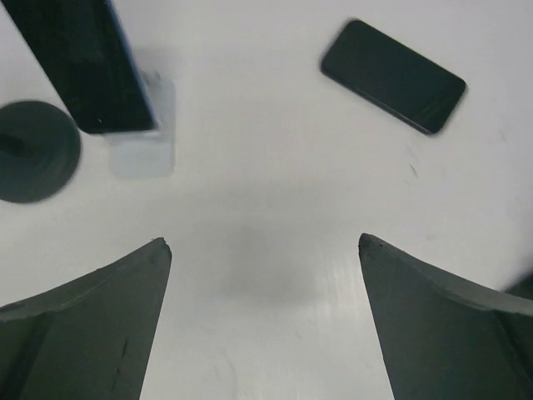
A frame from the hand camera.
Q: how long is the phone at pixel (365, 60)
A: 144 millimetres.
